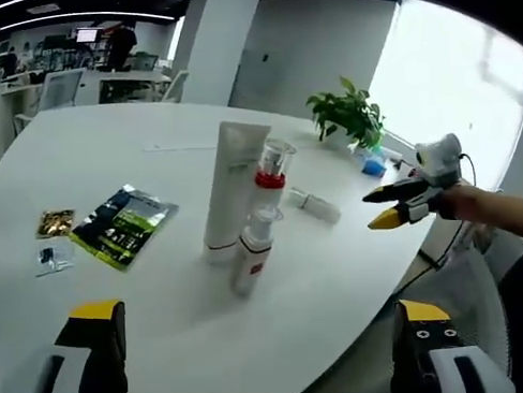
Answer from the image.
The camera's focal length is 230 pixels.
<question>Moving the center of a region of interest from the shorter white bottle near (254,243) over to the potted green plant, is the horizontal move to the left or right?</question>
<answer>right</answer>
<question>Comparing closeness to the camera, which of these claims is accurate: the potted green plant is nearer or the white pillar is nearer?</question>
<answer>the potted green plant is nearer</answer>
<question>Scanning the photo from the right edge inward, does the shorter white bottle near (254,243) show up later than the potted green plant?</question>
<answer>yes</answer>
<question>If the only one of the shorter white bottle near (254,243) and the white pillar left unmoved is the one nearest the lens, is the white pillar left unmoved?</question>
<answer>no</answer>
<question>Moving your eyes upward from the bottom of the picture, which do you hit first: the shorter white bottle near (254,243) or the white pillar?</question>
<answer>the shorter white bottle</answer>
